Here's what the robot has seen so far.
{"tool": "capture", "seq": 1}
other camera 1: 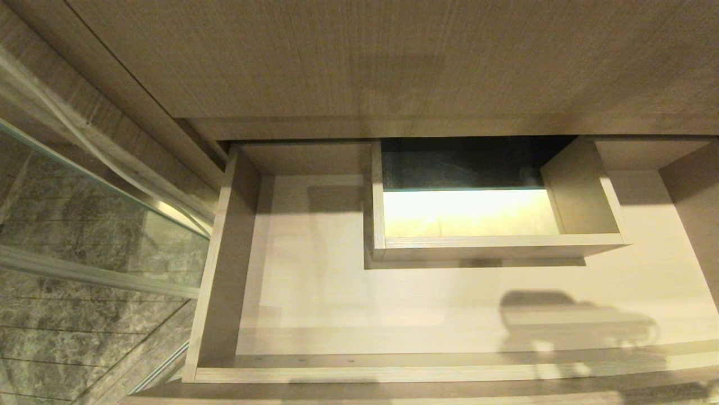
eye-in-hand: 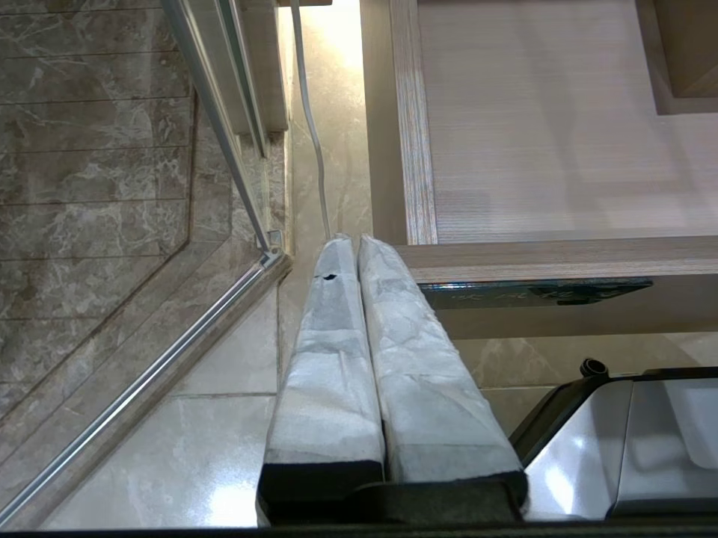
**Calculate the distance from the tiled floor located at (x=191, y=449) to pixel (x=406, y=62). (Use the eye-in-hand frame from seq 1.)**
approximately 41.7 cm

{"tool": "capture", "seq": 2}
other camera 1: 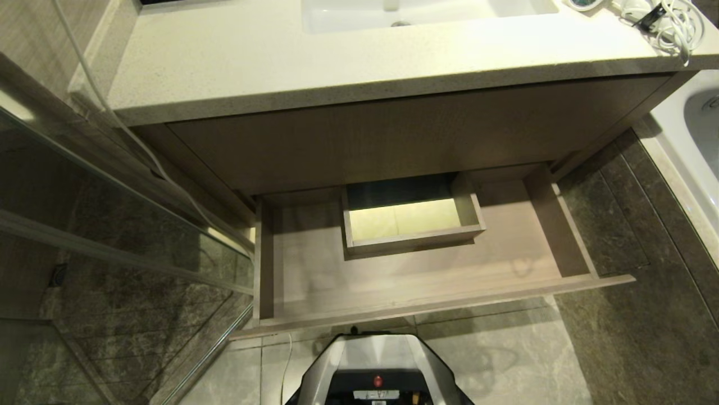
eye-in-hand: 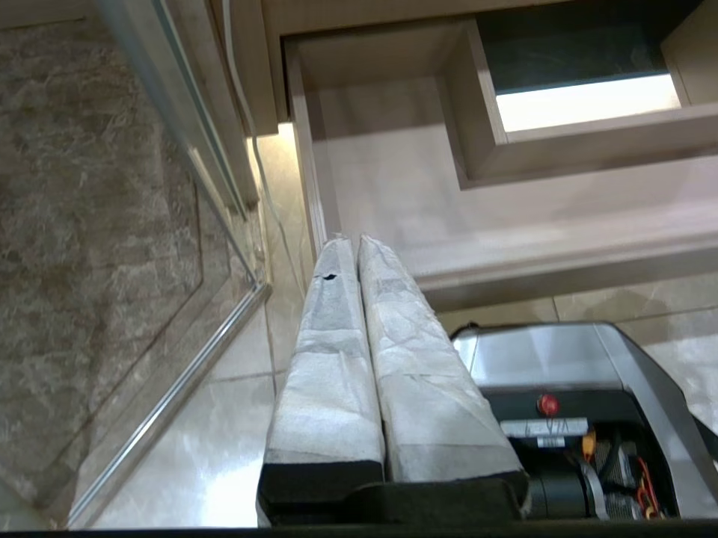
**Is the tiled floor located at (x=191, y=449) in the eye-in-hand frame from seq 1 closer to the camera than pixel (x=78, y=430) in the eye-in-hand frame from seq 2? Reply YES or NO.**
YES

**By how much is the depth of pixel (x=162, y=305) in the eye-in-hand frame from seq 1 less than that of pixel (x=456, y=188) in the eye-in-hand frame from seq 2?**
17.6 cm

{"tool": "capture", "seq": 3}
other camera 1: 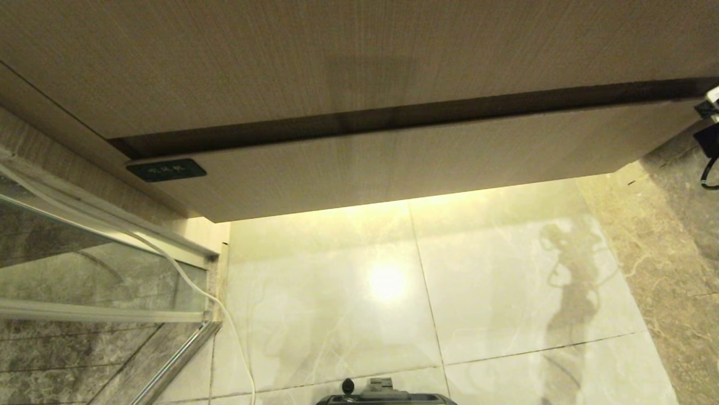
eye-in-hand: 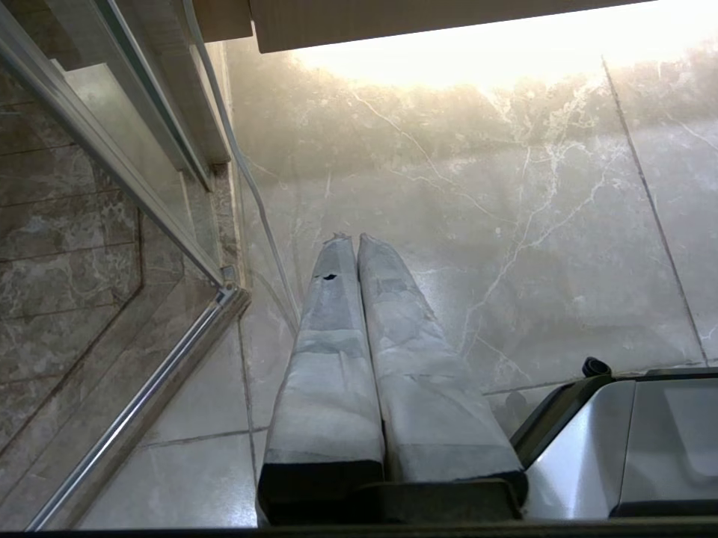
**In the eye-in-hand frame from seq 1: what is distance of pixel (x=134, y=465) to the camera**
approximately 47.2 cm

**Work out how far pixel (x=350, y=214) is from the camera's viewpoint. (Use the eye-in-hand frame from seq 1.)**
approximately 56.8 cm

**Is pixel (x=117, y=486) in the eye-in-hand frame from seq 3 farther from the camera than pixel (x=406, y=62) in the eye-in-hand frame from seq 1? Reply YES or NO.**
YES

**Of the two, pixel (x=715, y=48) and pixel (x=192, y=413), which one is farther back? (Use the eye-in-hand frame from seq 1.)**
pixel (x=192, y=413)

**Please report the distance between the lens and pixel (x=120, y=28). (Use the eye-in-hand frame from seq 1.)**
approximately 59.0 cm

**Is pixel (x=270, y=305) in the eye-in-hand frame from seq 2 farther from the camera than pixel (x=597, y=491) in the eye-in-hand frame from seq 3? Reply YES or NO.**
YES

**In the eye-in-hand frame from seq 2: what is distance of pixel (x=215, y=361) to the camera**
approximately 77.3 cm

